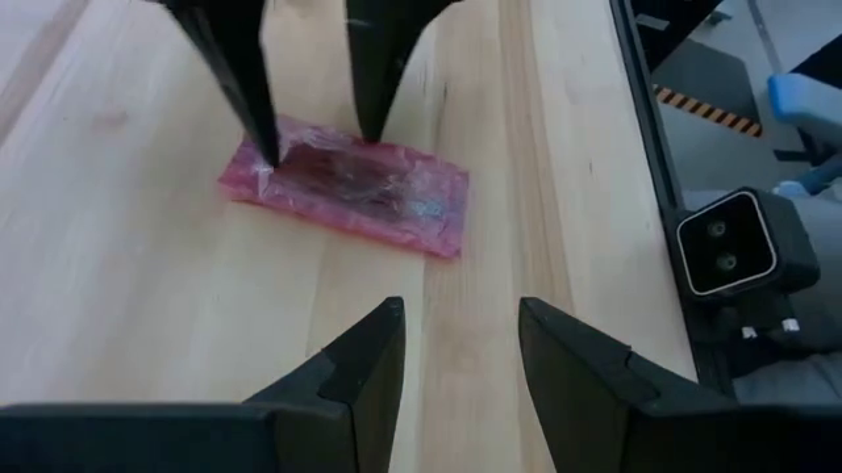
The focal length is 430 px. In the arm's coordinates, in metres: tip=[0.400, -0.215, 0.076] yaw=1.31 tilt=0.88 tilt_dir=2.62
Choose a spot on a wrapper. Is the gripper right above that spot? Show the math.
Wrapper: at (378, 189)
Where the gripper would land: (395, 371)
Gap right in the picture ≈ -0.013 m
Gap up in the picture ≈ 0.083 m
Picture right, in the arm's axes = (cos(yaw), sin(yaw)) = (cos(1.31), sin(1.31)) = (0.258, 0.966)
Picture up, in the arm's axes = (-sin(yaw), cos(yaw)) = (-0.966, 0.258)
Move = gap right · picture right + gap up · picture up = -0.013 · (0.258, 0.966) + 0.083 · (-0.966, 0.258) = (-0.084, 0.009) m
Goal = tip + move = (0.400, -0.215) + (-0.084, 0.009) = (0.316, -0.206) m
Distance to move = √((-0.084)² + 0.009²) = 0.084 m
Lined up (within 0.02 m)? 0.084 ≥ 0.02, so no
